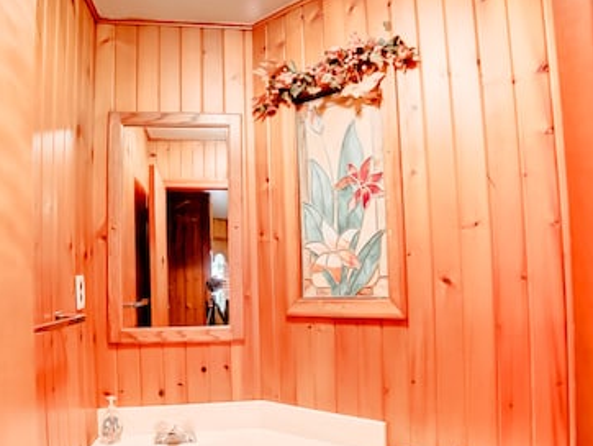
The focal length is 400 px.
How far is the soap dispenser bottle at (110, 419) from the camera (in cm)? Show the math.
Edge pixels: (110, 394), (110, 444)
True size ≈ 18.9 cm
Size in the image = 444 - 394 = 50 px
Depth = focal length × true size / size in the image = 400 × 18.9 / 50 = 151.2 cm
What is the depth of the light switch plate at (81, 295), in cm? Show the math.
Edge pixels: (79, 274), (81, 311)
True size ≈ 13.0 cm
Size in the image = √((81 - 79)² + (311 - 274)²) = 37 px
Depth = focal length × true size / size in the image = 400 × 13.0 / 37 = 140.5 cm
